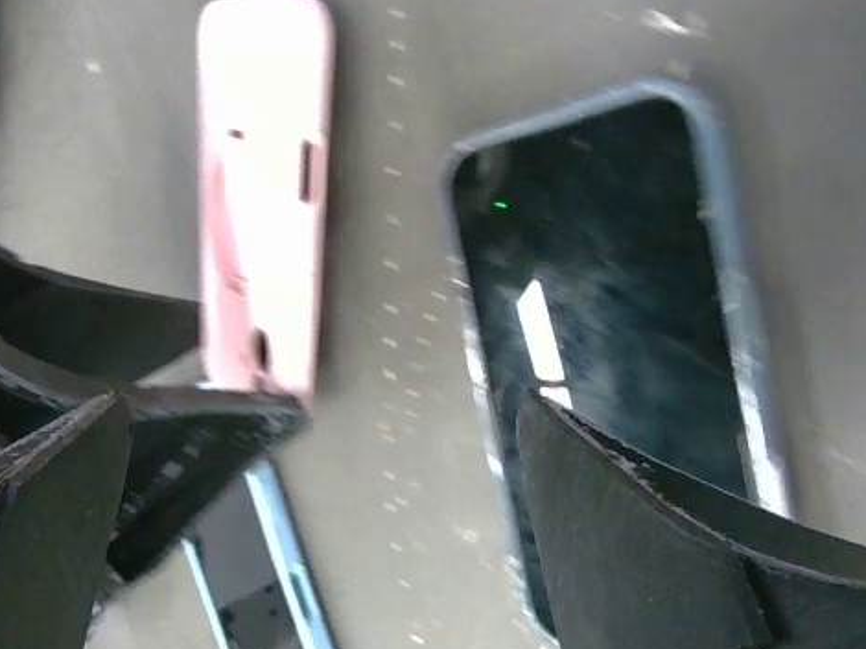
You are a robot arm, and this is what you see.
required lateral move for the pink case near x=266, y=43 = left
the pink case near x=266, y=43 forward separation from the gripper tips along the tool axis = 14.4 cm
